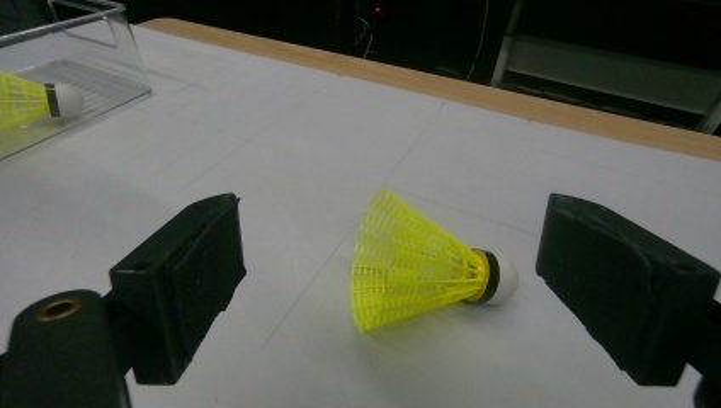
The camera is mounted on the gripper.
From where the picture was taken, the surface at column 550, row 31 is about 1327 mm away.
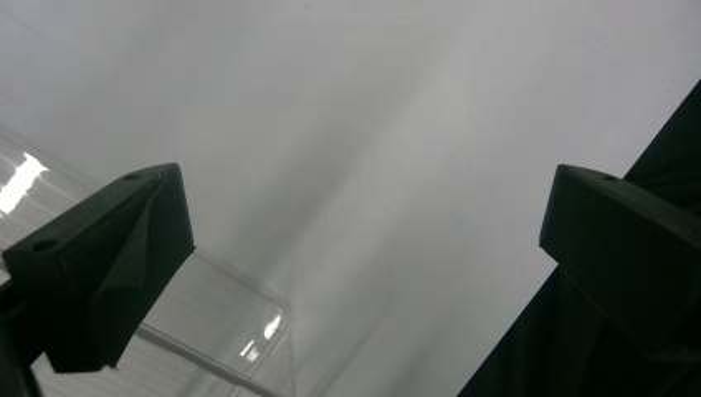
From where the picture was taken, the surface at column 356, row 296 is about 195 mm away.
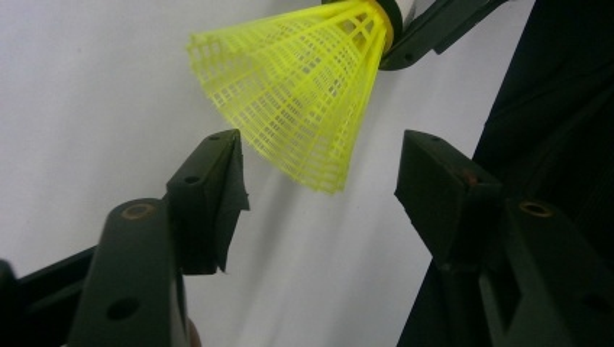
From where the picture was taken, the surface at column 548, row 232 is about 65 mm away.
